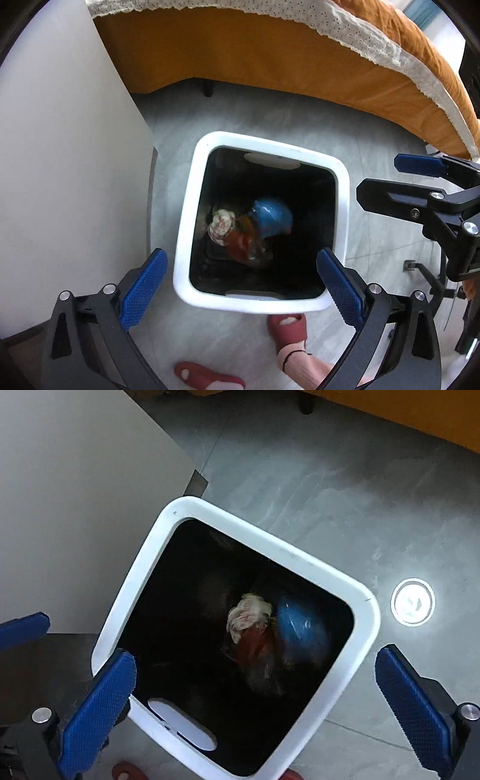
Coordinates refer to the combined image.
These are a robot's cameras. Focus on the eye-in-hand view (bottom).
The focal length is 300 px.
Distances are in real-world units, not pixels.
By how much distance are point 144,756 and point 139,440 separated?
2.071ft

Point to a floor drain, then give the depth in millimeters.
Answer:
(412, 602), 443 millimeters

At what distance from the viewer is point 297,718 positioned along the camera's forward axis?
21.3 cm

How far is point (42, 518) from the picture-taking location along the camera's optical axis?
277mm

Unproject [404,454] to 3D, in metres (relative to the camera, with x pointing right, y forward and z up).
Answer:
(0.314, 0.466, 0.247)

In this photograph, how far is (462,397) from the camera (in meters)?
0.228

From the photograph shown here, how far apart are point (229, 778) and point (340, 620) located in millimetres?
166

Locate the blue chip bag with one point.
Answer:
(300,630)

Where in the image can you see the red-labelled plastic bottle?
(254,647)

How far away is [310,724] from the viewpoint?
0.197 metres

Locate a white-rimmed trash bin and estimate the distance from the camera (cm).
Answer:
(363, 640), 19.2 cm

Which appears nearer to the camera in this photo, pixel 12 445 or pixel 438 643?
pixel 12 445

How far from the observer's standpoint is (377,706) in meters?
0.442

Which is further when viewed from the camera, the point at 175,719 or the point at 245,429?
the point at 245,429

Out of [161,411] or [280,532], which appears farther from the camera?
[161,411]

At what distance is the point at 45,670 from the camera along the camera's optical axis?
26.63 inches

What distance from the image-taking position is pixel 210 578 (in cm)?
35.8

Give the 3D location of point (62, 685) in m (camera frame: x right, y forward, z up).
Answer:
(-0.471, 0.652, -0.270)

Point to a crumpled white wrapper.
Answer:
(249, 615)

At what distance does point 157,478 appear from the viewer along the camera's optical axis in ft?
1.400

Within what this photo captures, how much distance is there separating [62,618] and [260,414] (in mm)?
552

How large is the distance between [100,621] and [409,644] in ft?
1.672
